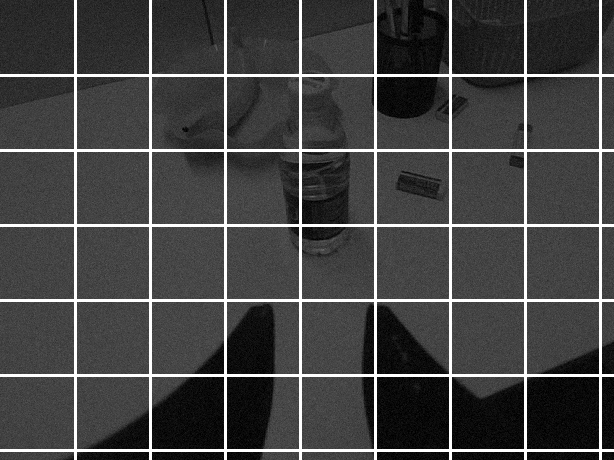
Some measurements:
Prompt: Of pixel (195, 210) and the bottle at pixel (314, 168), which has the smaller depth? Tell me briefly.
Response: The bottle at pixel (314, 168).

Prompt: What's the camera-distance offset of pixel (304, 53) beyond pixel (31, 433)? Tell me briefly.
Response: About 258 millimetres.

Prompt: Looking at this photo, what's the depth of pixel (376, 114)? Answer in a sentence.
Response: The depth is 587 millimetres.

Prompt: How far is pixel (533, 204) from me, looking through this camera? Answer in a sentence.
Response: It's 471 millimetres away.

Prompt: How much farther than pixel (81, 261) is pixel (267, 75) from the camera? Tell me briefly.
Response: By about 177 millimetres.

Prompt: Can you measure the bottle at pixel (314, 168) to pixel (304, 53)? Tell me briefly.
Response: Roughly 293 millimetres in a straight line.

